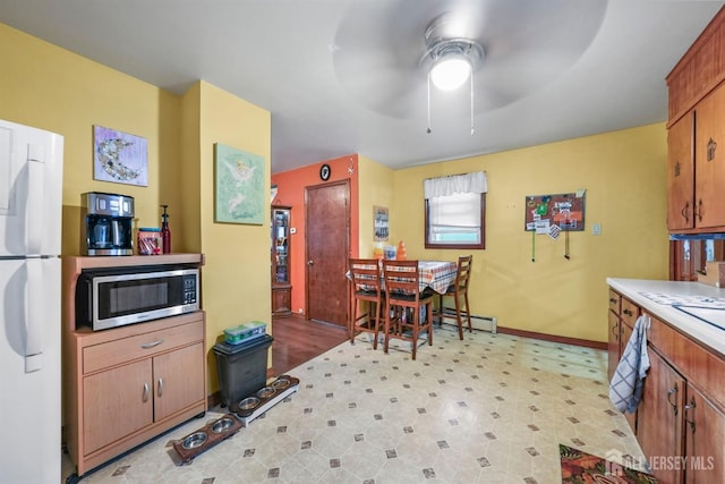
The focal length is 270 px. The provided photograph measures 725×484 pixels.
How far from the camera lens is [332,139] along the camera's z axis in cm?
316

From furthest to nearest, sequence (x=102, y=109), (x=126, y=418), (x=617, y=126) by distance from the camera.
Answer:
1. (x=617, y=126)
2. (x=102, y=109)
3. (x=126, y=418)

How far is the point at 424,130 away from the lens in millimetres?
2947

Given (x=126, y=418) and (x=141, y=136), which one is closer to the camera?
(x=126, y=418)

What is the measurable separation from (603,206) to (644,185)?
0.38m

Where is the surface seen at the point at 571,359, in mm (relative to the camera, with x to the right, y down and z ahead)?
(2148, 1211, 2805)

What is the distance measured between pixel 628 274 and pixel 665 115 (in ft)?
5.23

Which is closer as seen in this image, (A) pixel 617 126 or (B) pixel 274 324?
(A) pixel 617 126

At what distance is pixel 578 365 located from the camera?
2.68 metres

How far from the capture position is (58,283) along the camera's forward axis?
1.25 meters

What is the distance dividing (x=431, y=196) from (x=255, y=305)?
2.92m

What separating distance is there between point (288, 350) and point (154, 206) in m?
1.94

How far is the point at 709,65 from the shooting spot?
1.53 meters

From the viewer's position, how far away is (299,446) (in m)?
1.66

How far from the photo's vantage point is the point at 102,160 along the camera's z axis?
5.98 feet

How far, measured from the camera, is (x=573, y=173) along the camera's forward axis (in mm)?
3182

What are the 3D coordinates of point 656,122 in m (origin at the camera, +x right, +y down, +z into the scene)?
(2.97, -1.20, 2.76)

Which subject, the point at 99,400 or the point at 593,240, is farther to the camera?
the point at 593,240

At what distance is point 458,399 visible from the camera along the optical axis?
83.8 inches

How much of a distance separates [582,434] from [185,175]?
131 inches

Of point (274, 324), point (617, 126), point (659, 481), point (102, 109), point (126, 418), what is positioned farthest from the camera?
point (274, 324)

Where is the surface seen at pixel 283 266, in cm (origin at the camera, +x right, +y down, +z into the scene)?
(-130, 41, 451)

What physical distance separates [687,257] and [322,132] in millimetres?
3603
